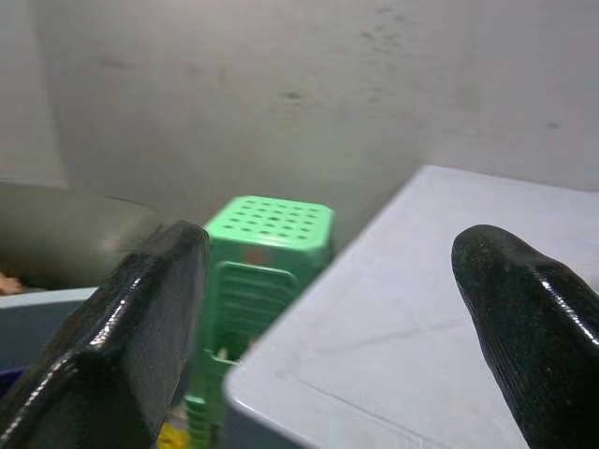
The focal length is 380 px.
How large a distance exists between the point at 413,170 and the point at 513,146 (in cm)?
21.6

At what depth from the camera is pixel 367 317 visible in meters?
0.30

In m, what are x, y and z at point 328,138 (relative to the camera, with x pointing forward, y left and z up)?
(0.961, -0.074, 0.204)

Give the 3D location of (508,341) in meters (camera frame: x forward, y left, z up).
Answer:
(0.075, -0.041, -0.024)

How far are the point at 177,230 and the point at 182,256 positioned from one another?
0.041ft

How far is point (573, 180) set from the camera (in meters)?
0.81

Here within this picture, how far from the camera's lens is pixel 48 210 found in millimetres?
888

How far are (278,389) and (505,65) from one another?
2.780 ft

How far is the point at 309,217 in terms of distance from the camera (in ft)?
2.88

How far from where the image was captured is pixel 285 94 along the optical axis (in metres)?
0.98

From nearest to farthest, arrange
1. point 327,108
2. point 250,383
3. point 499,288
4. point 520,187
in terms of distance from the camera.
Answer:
point 499,288, point 250,383, point 520,187, point 327,108

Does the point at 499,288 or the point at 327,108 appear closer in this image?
the point at 499,288

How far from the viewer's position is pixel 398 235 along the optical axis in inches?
18.35

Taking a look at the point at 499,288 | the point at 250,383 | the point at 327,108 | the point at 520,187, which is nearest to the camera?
the point at 499,288

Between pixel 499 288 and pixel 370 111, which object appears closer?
pixel 499 288

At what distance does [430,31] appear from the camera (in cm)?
82.0

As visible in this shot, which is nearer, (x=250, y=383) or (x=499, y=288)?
(x=499, y=288)

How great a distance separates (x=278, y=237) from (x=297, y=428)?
0.60m

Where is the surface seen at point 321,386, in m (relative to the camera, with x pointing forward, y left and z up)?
(0.231, -0.013, -0.102)

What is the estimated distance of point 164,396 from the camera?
0.236ft

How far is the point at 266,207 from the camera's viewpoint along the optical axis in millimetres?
917

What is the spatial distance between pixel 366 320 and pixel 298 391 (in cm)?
9.0

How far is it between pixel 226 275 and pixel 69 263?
0.34m
